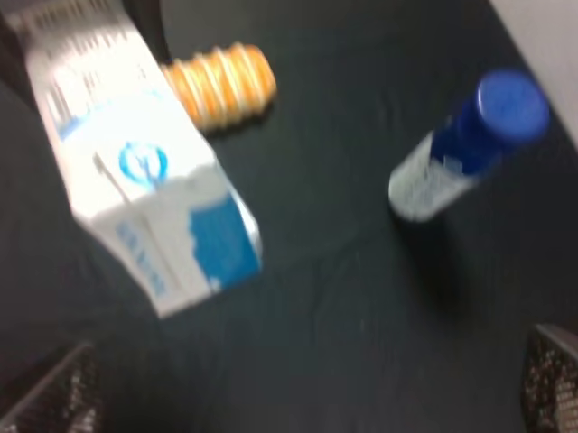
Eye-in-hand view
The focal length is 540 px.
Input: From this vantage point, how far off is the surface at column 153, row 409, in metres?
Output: Approximately 0.41 m
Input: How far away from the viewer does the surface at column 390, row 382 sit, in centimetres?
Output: Approximately 45 cm
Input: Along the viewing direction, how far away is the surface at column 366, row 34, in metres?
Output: Approximately 0.56 m
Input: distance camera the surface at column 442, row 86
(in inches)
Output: Approximately 22 in
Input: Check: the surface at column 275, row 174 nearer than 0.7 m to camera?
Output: Yes
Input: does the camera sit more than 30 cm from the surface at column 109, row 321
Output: Yes
